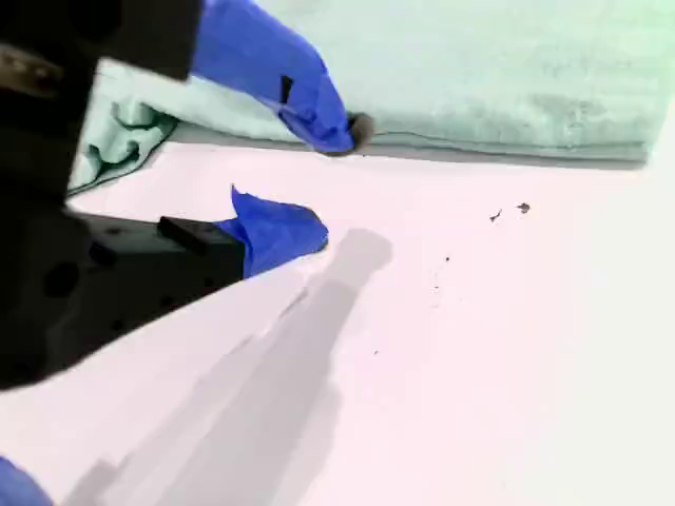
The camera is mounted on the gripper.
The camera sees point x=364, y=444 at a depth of 4.2 inches.
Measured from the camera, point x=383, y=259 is 5.3 inches away.
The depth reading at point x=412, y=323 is 4.7 inches.
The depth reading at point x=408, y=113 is 5.8 inches.
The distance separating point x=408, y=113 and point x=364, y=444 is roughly 4.3 inches.
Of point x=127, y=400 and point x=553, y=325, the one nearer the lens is point x=553, y=325.
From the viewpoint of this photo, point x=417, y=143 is 6.0 inches away.
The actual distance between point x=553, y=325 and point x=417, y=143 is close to 3.2 inches.
